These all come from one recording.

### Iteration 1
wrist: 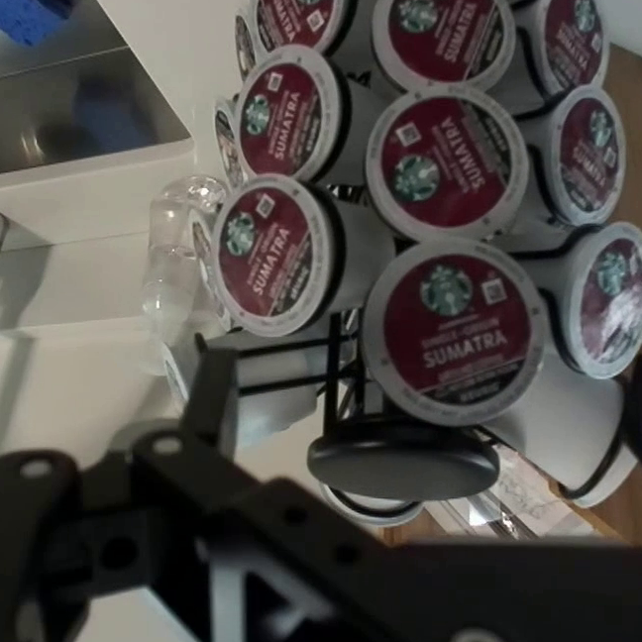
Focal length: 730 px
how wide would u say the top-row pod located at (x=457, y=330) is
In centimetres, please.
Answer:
approx. 4.9 centimetres
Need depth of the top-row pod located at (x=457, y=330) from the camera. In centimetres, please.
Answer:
approx. 19.0 centimetres

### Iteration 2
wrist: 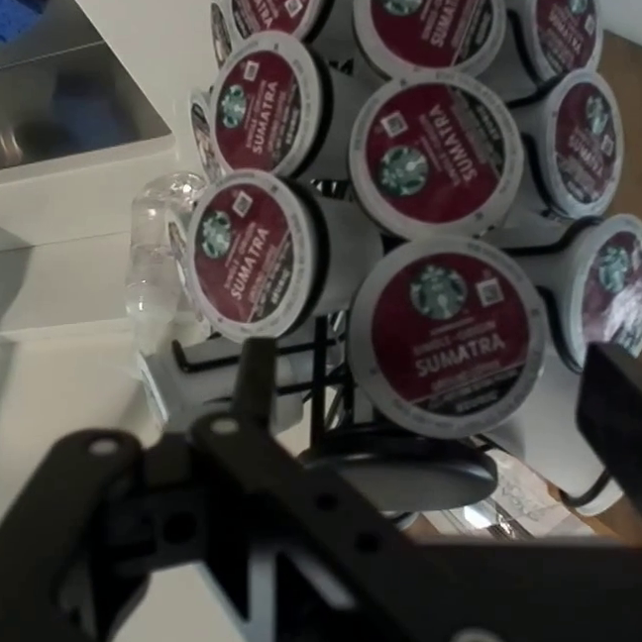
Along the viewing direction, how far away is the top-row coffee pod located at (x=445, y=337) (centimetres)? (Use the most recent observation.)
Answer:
approx. 17.5 centimetres
